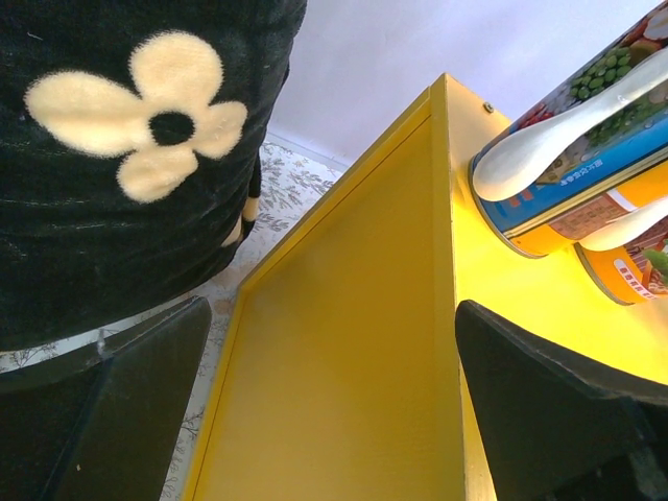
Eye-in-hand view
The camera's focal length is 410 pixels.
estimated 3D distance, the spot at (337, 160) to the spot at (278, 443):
51.7 centimeters
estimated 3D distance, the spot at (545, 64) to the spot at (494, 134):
41.2 centimeters
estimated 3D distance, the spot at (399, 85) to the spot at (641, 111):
47.7 centimeters
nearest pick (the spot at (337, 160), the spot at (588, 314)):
The spot at (588, 314)
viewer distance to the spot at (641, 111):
13.6 centimeters
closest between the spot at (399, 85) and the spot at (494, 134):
The spot at (494, 134)
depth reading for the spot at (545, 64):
54.7 centimeters
